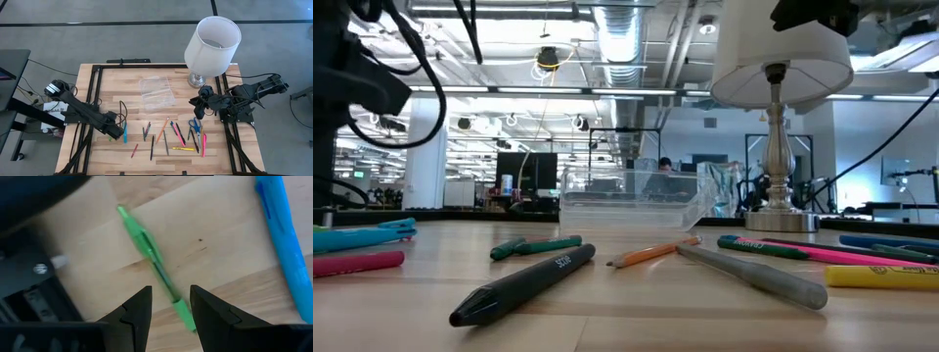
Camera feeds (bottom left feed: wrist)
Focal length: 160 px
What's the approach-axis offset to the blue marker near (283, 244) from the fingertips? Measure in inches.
0.8 inches
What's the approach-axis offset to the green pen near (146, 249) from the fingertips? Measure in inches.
1.7 inches
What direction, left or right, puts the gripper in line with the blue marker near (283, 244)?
right
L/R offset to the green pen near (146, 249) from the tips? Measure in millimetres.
left by 20 millimetres
